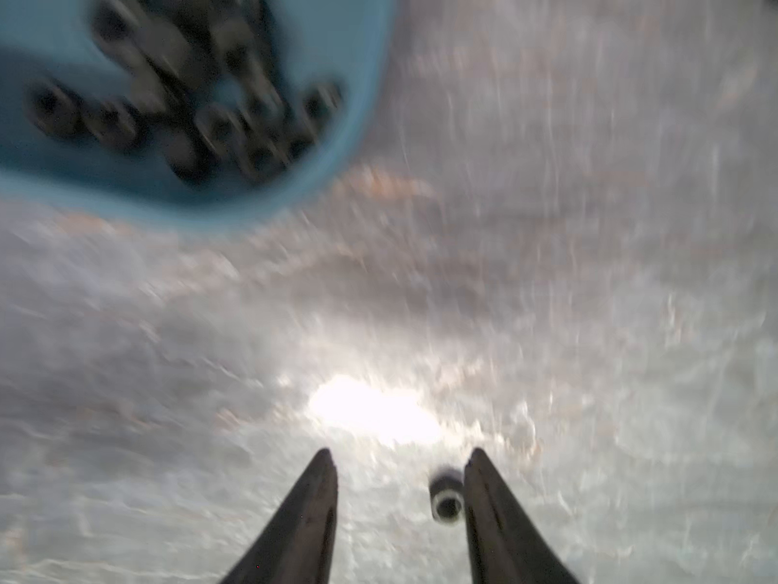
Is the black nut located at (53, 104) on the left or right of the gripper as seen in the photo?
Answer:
left
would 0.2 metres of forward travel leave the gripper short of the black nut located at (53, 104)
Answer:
No.
